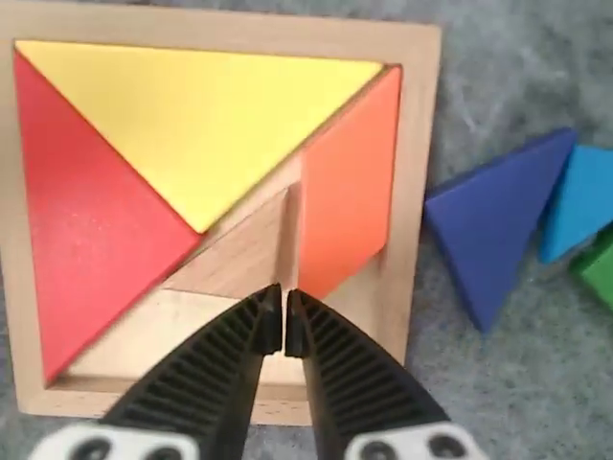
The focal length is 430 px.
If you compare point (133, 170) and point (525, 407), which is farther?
point (525, 407)

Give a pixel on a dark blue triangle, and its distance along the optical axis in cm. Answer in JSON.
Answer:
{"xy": [488, 230], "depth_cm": 12.7}

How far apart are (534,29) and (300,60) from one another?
0.220 feet

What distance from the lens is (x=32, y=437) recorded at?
0.498 feet

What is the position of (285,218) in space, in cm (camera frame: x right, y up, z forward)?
(-0.5, 0.2, 12.8)

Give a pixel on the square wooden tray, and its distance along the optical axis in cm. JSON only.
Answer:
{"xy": [420, 172], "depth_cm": 12.4}

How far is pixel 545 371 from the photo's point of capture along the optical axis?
5.80 inches

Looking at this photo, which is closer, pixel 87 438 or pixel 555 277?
pixel 87 438

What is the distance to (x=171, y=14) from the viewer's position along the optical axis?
11.4 centimetres

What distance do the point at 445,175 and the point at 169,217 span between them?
0.274ft

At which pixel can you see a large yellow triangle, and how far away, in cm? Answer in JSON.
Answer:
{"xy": [207, 120], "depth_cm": 12.1}

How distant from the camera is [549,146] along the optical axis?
4.82 inches

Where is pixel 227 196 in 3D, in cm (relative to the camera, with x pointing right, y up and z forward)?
(-2.1, 0.8, 12.5)

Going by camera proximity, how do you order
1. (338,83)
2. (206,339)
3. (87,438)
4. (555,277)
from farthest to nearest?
1. (555,277)
2. (338,83)
3. (206,339)
4. (87,438)

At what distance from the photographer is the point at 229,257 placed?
0.429ft

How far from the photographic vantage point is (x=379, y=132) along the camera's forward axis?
4.78 inches

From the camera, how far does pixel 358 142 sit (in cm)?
12.2

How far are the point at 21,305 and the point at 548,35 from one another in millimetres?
174

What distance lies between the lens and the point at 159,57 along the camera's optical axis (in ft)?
0.383

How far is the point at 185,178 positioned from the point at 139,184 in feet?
0.043

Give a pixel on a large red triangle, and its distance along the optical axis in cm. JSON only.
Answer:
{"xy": [85, 225], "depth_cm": 12.8}

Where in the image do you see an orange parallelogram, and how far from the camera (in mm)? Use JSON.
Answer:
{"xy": [347, 187], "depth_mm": 125}
